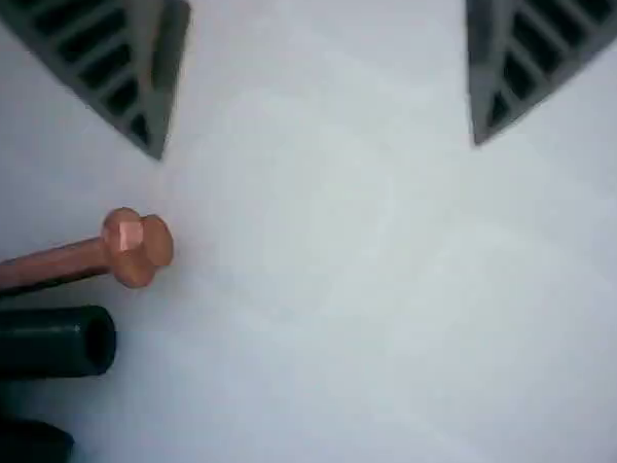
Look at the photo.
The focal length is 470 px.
What's the z-distance of the black sleeve at (49, 342) from the camera (meters)? Just the number.
Answer:
0.181
The point at (47, 394) and the point at (539, 227): which of them is farther from the lens?
Answer:
point at (539, 227)
Tell me the distance from the camera to the point at (385, 127). I need it in meters. Just the number.
Answer:
0.244
